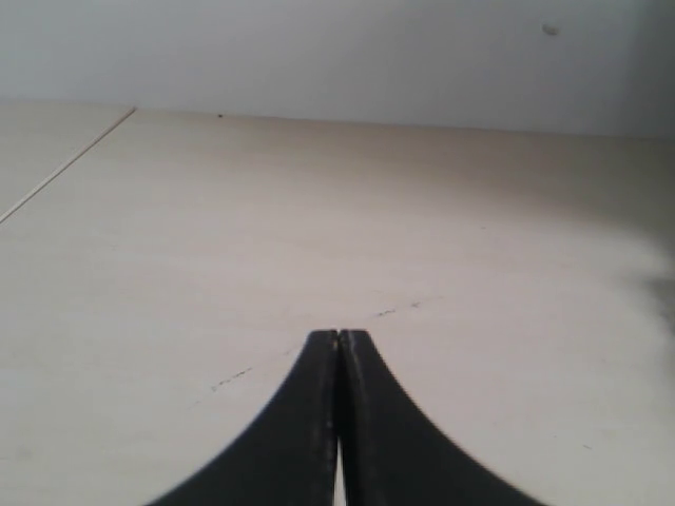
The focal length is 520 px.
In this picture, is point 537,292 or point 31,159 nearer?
point 537,292

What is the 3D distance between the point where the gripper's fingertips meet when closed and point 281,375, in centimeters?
22.6

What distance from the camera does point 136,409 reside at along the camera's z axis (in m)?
0.313

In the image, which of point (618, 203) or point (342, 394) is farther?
point (618, 203)

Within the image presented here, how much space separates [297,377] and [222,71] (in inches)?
24.74

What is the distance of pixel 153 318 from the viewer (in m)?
0.375

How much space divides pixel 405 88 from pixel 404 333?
0.373 m

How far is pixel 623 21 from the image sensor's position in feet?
1.854

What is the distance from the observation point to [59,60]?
2.253ft

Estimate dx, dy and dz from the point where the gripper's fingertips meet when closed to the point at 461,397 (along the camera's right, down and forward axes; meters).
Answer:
(0.076, 0.071, 0.200)

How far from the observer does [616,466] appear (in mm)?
283

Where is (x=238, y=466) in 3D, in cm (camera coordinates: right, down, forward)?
(-1.2, 3.0, 6.6)

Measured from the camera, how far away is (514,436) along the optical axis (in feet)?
0.977

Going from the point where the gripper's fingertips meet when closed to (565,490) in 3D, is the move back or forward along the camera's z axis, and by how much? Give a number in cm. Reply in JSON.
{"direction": "forward", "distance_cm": 15.3}

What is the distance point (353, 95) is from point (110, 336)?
0.422 meters

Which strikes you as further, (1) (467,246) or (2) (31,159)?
(2) (31,159)

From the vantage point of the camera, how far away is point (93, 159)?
1.916ft

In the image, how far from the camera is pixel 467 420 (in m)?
0.307

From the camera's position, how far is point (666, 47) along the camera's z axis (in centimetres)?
57.4

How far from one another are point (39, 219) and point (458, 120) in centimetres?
47.8

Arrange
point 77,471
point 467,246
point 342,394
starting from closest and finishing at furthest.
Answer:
point 342,394 < point 77,471 < point 467,246

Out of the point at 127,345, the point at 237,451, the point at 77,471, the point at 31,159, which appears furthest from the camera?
the point at 31,159

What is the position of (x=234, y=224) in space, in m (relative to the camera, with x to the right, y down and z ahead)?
(-0.093, -0.005, 0.478)

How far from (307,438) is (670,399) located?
33.0 centimetres

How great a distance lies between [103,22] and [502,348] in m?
0.599

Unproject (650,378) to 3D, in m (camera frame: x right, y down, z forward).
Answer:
(0.199, 0.094, 0.332)

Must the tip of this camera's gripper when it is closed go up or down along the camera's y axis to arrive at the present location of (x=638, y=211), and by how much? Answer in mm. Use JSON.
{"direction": "up", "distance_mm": 49}
